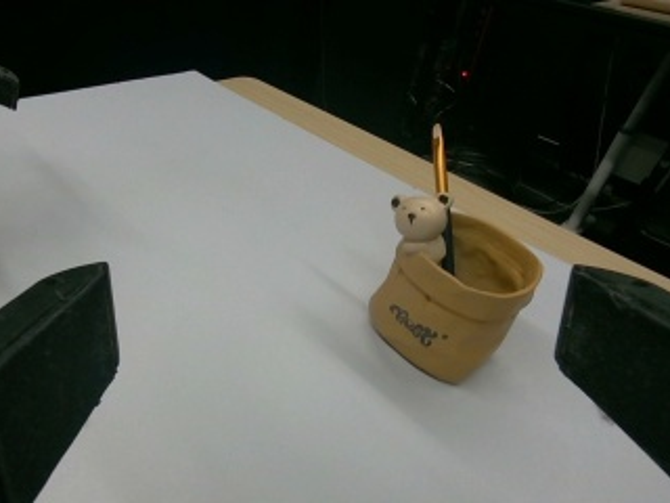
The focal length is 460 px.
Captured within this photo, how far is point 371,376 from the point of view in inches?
10.97

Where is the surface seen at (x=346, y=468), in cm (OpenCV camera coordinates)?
(0.5, 11.0, 23.2)

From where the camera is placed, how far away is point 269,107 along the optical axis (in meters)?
0.631

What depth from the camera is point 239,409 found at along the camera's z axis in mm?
247

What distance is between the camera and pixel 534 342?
0.322 metres

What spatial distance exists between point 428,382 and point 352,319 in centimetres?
6.3

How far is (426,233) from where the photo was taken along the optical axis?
0.247m

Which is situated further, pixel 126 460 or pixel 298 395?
pixel 298 395

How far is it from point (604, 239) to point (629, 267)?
4.447 ft

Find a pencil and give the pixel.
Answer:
(438, 162)

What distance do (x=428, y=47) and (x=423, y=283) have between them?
171.1 cm

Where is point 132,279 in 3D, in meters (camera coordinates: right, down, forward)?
(-0.143, 0.020, 0.309)

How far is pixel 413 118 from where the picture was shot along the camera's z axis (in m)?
1.879

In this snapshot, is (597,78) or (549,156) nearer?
(597,78)

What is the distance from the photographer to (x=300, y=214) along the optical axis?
0.403 meters

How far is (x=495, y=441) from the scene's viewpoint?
258mm

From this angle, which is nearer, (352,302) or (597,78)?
(352,302)

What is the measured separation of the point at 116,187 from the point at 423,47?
1.597 metres
